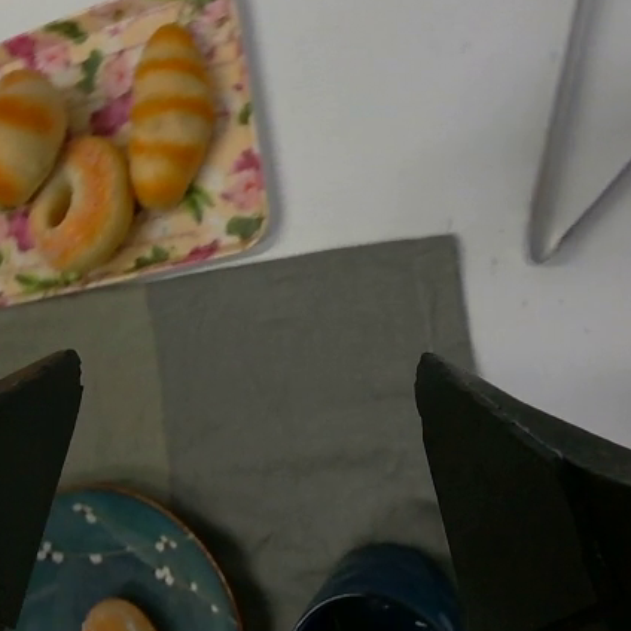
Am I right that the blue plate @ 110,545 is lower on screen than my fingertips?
yes
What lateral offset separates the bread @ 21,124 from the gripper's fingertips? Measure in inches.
left by 6.2
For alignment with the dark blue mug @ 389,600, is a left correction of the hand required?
no
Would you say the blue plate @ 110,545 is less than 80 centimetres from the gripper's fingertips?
yes
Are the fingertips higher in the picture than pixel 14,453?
yes
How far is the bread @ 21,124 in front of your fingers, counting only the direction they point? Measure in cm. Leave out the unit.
24.9
